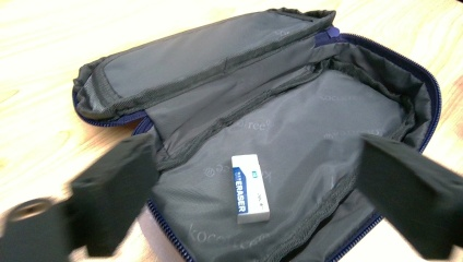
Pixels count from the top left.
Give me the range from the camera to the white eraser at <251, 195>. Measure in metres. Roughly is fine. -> That's 0.14 m.
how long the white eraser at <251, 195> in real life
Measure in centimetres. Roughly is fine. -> It measures roughly 4 cm.
